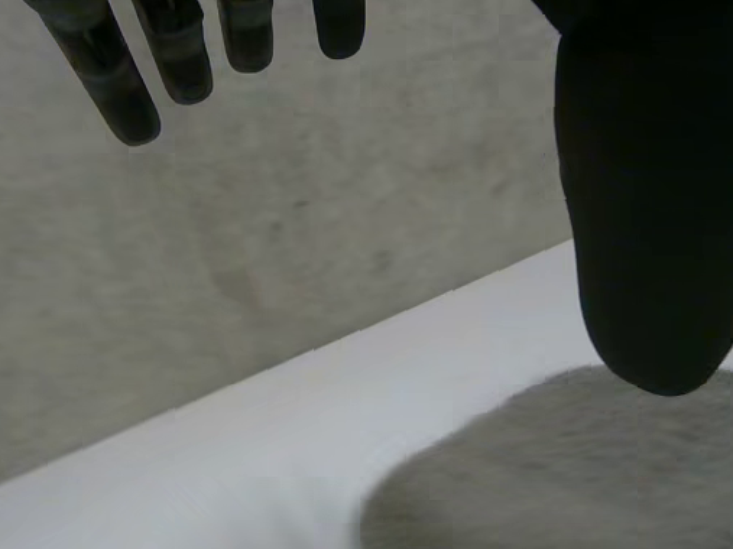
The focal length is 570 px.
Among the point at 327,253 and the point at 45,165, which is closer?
the point at 45,165

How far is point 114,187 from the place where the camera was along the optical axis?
1.900ft

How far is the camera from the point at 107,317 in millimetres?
582

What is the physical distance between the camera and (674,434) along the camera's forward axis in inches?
11.78

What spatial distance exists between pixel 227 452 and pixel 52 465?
8.94 inches

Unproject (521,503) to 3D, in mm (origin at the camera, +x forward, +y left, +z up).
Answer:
(279, -76, -113)

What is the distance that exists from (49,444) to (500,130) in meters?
0.660

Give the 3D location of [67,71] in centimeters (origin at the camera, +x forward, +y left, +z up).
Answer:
(55.6, 29.7, 20.2)

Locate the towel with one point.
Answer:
[619,515]

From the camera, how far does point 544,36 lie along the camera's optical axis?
31.79 inches

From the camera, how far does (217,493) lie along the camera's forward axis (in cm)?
38.6

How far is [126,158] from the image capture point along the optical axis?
0.583 meters

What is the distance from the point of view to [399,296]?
2.375 ft

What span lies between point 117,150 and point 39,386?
25.0cm

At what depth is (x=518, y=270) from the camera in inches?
29.81

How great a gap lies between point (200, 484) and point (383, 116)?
480 millimetres

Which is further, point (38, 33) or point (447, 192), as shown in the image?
point (447, 192)
